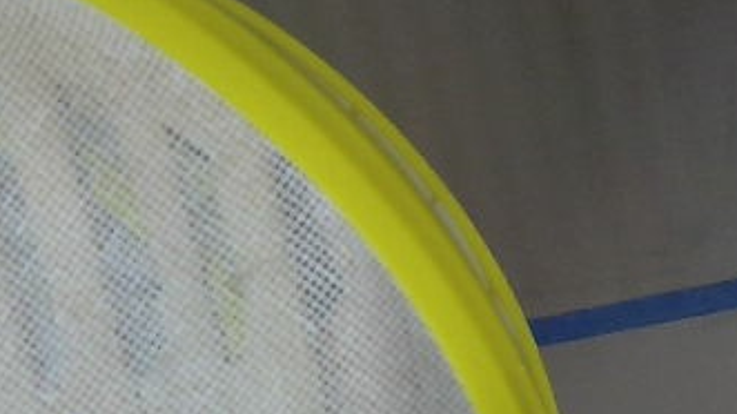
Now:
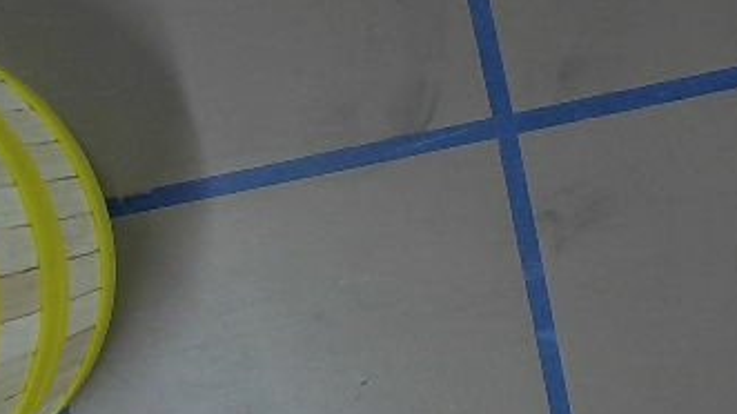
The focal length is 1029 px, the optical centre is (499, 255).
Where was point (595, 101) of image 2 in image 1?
out of view
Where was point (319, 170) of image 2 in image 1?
[644, 319]
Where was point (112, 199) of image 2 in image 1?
hidden
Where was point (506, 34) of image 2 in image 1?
out of view
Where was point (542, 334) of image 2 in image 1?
out of view
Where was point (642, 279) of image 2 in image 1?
out of view
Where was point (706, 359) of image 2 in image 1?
out of view
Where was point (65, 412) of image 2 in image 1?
out of view
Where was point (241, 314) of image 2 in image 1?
out of view
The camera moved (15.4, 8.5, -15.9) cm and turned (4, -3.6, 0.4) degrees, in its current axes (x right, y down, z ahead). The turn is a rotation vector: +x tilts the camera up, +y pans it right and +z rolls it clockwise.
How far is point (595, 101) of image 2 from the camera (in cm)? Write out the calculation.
In image 1: out of view, so can't triangulate
Depth by eye ~ 48.4 cm
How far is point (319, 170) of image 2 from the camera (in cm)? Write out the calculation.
In image 1: (644, 319)
Lens distortion: small
Corrected for the turn = (644, 319) rotated by (-4, 3.6, -0.4) degrees = (713, 391)
Shift in x = 713 - 319 = 394 px
Pixels from centre = 713 - 499 = 214 px
Depth = (focal length * move right - pixels from centre * move ahead) / shift = (1029 * 15.4 - 214 * (-15.9)) / 394 = (15846.6 - (-3402.6)) / 394 = 19249.2 / 394 = 48.9 cm
